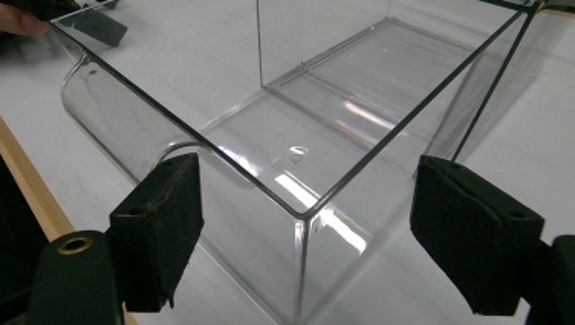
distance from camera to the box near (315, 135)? 0.237 m
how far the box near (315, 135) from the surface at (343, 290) 0.112 m
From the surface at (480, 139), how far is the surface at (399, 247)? 0.113 m
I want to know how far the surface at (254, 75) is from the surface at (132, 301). 0.237 m
